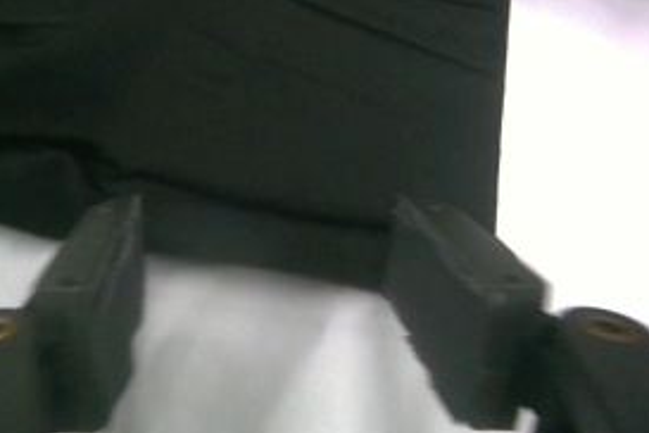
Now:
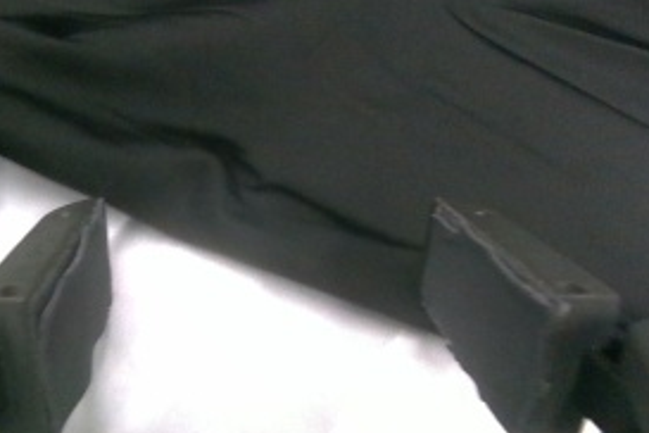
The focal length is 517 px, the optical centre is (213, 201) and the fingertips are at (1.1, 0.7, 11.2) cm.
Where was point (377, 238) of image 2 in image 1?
[248, 207]
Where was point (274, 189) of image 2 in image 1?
[134, 176]
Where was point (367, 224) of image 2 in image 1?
[238, 195]
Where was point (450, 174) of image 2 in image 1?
[297, 132]
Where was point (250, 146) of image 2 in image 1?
[105, 141]
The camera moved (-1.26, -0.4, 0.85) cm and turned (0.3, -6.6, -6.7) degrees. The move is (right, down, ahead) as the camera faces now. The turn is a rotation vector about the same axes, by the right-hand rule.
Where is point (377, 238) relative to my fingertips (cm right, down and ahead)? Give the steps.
Same point in image 1: (248, 207)
Lens distortion: small
Without the rotation = (248, 207) rotated by (-0.3, 6.6, 6.7) degrees = (307, 217)
Shift in x = 307 - 377 = -70 px
Pixels from centre = 307 - 213 = 94 px
Depth = (focal length * move right - pixels from centre * move ahead) / shift = (517 * (-1.26) - 94 * 0.85) / (-70) = (-651.42 - 79.9) / (-70) = -731.32 / (-70) = 10.4 cm
Right of the camera = (x - centre x) * depth / focal length = (377 - 213) * 10.4 / 517 = 3.3 cm
Down from the camera = (y - centre y) * depth / focal length = (238 - 201) * 10.4 / 517 = 0.7 cm
From the fingertips = (right, down, depth) - fingertips = (3.3, 0.7, 10.4) - (1.1, 0.7, 11.2) = (2.2, 0.0, -0.8) cm
Is that point where the fingertips would close? maybe
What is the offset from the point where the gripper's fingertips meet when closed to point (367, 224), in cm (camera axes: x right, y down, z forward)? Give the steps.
Same point in image 1: (238, 195)
Lens distortion: small
Without the rotation = (238, 195) rotated by (-0.3, 6.6, 6.7) degrees = (299, 204)
Shift in x = 299 - 367 = -68 px
Pixels from centre = 299 - 213 = 86 px
Depth = (focal length * move right - pixels from centre * move ahead) / shift = (517 * (-1.26) - 86 * 0.85) / (-68) = (-651.42 - 73.1) / (-68) = -724.52 / (-68) = 10.7 cm
Right of the camera = (x - centre x) * depth / focal length = (367 - 213) * 10.7 / 517 = 3.2 cm
Down from the camera = (y - centre y) * depth / focal length = (224 - 201) * 10.7 / 517 = 0.5 cm
From the fingertips = (right, down, depth) - fingertips = (3.2, 0.5, 10.7) - (1.1, 0.7, 11.2) = (2.1, -0.2, -0.5) cm
Is that point where the fingertips would close? maybe
